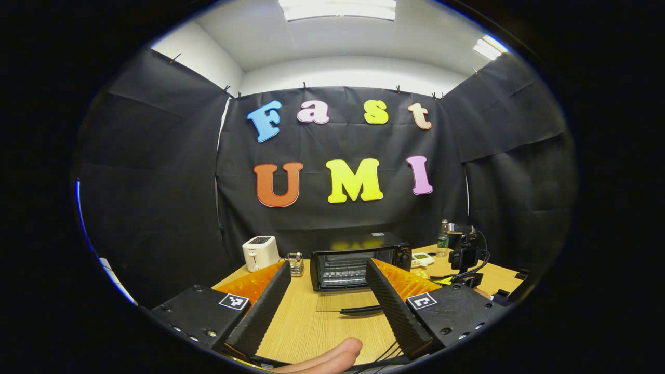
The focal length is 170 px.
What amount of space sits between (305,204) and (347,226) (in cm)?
29.4

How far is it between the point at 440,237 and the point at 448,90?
5.879 ft

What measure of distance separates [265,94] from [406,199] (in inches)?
54.94

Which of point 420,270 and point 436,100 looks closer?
point 420,270

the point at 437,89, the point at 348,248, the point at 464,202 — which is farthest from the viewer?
the point at 437,89

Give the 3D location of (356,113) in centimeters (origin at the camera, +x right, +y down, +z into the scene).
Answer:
(19.1, -63.6, 108.3)

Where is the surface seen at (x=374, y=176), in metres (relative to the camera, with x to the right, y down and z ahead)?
(0.282, -0.101, 1.027)

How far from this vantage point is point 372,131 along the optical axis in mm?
1077

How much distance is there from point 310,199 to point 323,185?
4.94 inches

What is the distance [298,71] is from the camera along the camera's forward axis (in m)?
1.275

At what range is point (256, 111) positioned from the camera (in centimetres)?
103.9

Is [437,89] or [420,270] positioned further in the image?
[437,89]

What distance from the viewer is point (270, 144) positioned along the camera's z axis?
1019 mm

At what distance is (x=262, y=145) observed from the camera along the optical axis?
101.4 centimetres

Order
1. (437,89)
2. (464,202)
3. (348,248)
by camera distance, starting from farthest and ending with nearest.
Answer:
(437,89) > (464,202) > (348,248)

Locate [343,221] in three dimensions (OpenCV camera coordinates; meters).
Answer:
(0.080, 0.214, 0.985)

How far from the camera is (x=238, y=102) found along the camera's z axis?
3.332 ft

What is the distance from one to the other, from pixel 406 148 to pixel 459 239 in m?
0.823

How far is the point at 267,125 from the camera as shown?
1042 mm

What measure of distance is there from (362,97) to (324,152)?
62.9 cm

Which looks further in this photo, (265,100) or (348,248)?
(265,100)

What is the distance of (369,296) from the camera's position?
0.430m

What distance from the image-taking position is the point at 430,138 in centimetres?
103.9
